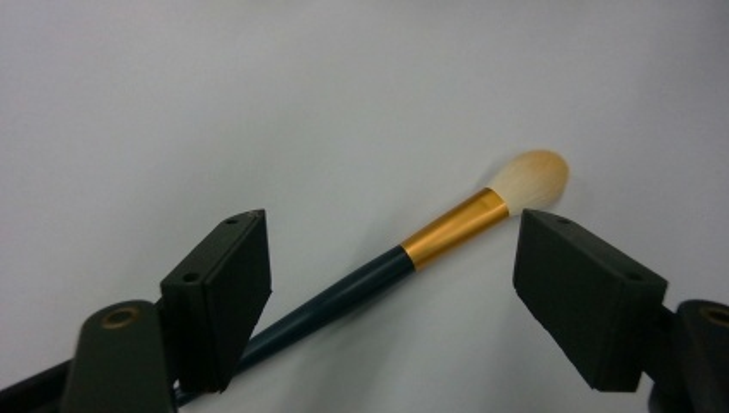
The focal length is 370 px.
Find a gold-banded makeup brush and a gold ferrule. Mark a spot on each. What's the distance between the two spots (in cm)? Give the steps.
Gold-banded makeup brush: pixel (526, 184), depth ≈ 15.3 cm
Gold ferrule: pixel (478, 212), depth ≈ 15.4 cm
Gap across the image ≈ 2.3 cm
Depth gap = 15.4 - 15.3 = 0.1 cm
Total distance = √(gap across the image² + depth gap²) = √(2.3² + 0.1²) = 2.3 cm
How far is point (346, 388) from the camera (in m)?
0.141
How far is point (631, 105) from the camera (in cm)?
18.4
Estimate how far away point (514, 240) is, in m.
0.160
